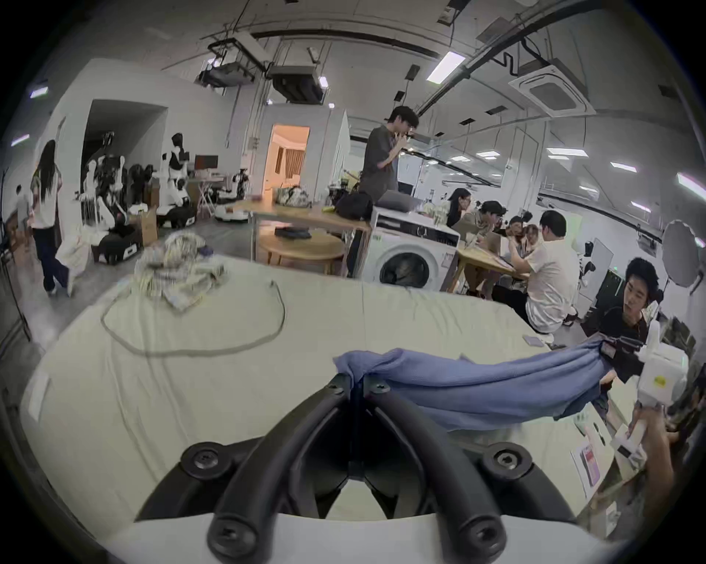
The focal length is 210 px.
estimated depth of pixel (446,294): 103 cm.
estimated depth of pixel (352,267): 159 cm.
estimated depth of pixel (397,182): 170 cm.
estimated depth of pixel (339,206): 143 cm.
